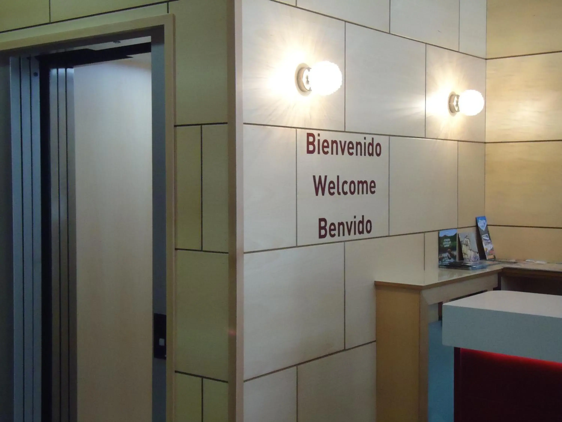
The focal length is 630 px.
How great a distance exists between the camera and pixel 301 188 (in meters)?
3.08

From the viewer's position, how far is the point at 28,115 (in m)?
3.25

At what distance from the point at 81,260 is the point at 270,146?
4.60 ft

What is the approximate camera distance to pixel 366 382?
3.47 metres

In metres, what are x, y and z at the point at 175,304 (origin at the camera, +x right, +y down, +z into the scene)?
(-0.46, 0.41, 2.78)

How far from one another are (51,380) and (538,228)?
133 inches

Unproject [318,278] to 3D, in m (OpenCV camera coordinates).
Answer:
(0.19, 0.34, 3.16)

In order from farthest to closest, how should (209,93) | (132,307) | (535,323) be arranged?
(132,307)
(209,93)
(535,323)

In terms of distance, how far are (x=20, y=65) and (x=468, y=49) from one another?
2.93m

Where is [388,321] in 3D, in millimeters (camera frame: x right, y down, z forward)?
(591, 605, 3465)

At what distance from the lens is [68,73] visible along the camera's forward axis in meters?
3.34

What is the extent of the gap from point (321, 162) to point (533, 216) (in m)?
2.11

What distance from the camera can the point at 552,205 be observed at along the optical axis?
176 inches

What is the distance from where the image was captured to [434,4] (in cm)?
408

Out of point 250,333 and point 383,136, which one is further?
point 383,136

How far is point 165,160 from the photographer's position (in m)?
2.78

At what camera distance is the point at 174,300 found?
2.78m

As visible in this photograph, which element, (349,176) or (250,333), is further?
(349,176)

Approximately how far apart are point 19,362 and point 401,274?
7.12 ft

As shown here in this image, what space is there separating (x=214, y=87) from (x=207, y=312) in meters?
0.96

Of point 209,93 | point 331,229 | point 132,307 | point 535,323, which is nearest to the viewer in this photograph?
point 535,323

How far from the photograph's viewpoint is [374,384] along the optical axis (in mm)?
3514

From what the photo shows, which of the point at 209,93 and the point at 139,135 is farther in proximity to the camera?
the point at 139,135
